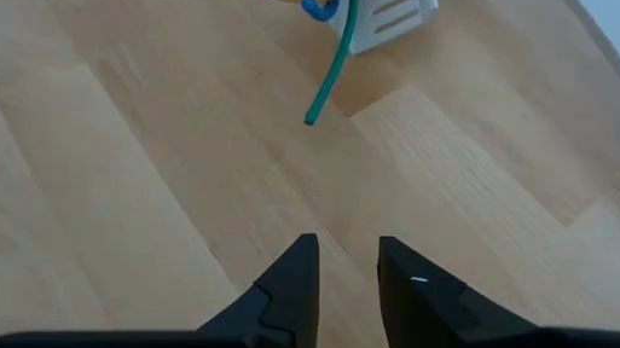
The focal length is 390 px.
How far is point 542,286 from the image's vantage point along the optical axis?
0.16 meters

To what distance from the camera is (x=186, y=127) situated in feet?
0.60

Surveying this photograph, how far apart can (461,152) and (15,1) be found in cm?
24.6

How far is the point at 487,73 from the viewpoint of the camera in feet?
0.71

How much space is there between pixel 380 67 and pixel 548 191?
0.10 m

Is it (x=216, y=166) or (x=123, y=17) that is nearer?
(x=216, y=166)

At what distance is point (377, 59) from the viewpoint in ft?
0.70

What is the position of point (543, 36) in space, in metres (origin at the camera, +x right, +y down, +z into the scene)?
(0.138, -0.081, 0.236)

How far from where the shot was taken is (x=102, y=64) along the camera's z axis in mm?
195

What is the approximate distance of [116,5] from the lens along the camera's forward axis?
0.22m

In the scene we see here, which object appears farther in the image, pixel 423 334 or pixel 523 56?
pixel 523 56

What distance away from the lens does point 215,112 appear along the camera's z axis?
0.19 metres

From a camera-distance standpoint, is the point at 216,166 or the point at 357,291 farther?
the point at 216,166

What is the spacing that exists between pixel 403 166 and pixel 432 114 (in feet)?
0.12

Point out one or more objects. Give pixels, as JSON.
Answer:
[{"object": "cables", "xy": [322, 15]}]

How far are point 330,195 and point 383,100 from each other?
0.06m

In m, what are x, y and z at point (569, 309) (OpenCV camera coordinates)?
(0.105, 0.055, 0.157)

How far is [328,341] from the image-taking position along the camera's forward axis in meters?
0.14
